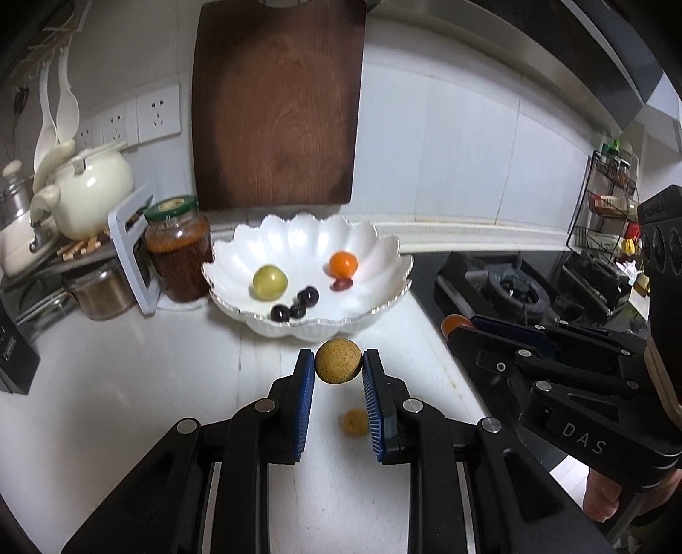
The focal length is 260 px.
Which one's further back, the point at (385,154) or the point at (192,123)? The point at (385,154)
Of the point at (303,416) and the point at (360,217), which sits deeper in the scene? The point at (360,217)
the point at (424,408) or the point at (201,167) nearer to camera The point at (424,408)
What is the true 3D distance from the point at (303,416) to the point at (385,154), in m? 0.463 meters
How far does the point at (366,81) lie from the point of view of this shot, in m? 0.337 meters
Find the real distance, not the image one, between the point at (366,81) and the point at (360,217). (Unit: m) 0.265 meters
